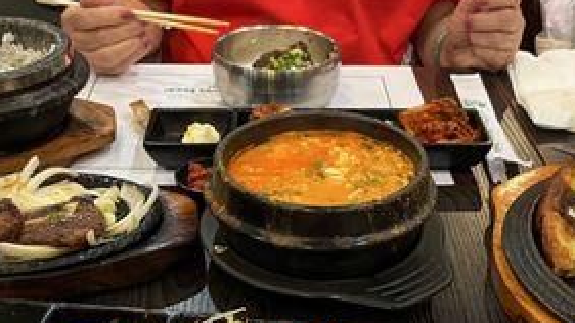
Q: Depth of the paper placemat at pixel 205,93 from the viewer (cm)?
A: 96.2cm or so.
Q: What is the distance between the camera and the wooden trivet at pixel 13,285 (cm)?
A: About 66.2cm.
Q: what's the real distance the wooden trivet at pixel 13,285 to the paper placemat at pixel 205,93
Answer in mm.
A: I get 356mm.
